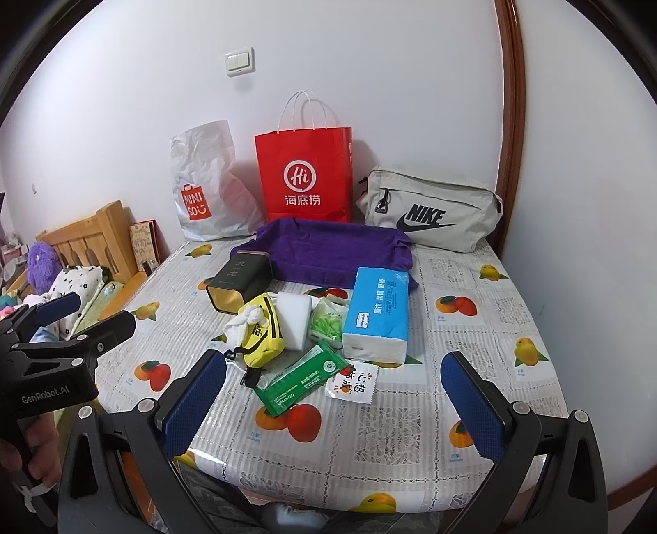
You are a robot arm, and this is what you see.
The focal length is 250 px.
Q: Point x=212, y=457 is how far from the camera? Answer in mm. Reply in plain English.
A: Close to 226 millimetres.
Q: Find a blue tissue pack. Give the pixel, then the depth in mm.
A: x=378, y=314, 344 millimetres
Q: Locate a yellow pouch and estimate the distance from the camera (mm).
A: x=263, y=335, 334 millimetres
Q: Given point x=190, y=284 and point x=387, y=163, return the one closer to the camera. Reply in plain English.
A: Pretty sure it's point x=190, y=284.
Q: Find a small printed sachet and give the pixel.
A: x=353, y=382
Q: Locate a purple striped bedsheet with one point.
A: No purple striped bedsheet in view, so I can't say.
